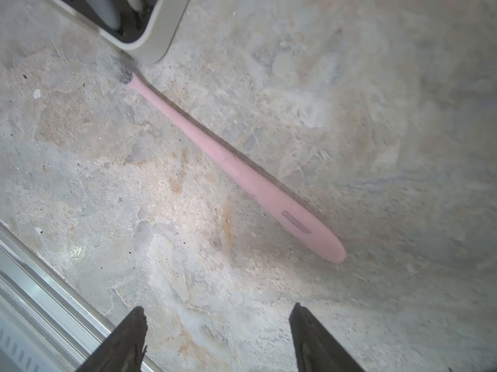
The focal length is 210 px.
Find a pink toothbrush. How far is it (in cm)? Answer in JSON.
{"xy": [303, 225], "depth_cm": 12.7}
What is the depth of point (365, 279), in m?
0.122
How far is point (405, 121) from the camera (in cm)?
10.5
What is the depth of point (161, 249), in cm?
16.1
